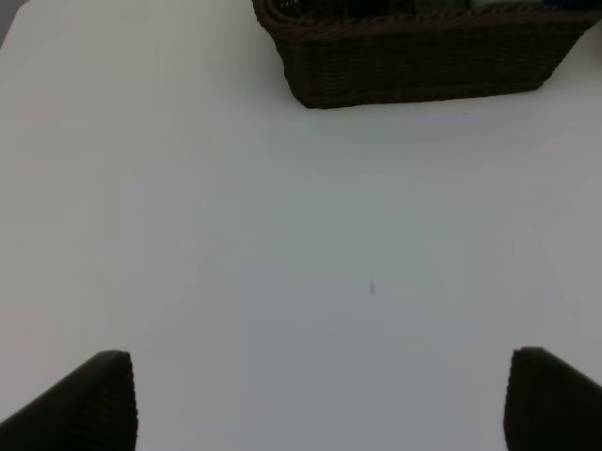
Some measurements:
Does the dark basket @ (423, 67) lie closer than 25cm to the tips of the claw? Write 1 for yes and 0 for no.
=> 0
